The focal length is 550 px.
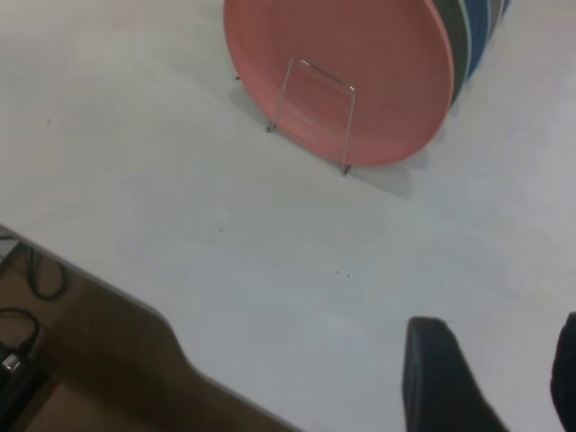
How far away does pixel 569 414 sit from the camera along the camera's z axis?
12.2cm

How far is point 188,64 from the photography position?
55.1cm

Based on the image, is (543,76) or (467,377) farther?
(543,76)

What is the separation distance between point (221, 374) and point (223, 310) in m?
0.050

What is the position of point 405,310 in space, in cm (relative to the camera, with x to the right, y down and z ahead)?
(9.9, 7.3, 44.5)

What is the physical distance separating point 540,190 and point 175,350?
14.19 inches

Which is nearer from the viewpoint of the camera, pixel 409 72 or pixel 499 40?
pixel 409 72

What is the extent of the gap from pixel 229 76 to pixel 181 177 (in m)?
0.128

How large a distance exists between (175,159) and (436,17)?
0.824ft

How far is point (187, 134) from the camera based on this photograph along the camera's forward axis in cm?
51.0

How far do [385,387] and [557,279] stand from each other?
18.4cm

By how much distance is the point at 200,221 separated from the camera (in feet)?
1.531

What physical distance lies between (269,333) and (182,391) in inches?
31.58

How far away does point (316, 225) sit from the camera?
18.72 inches

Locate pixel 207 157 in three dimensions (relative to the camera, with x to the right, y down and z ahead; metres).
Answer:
(-0.069, -0.058, 0.500)

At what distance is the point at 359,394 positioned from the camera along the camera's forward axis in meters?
0.409

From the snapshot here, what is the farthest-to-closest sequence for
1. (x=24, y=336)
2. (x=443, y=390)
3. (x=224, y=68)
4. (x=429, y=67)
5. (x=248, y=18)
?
1. (x=24, y=336)
2. (x=224, y=68)
3. (x=248, y=18)
4. (x=429, y=67)
5. (x=443, y=390)

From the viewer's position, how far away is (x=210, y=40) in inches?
22.39

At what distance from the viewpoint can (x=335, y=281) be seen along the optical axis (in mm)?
452

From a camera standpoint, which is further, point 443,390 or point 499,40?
point 499,40

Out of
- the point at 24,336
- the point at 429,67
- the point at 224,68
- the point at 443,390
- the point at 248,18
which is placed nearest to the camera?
the point at 443,390

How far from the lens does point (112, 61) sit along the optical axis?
0.543m

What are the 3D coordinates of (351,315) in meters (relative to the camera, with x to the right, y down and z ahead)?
(0.055, 0.076, 0.439)
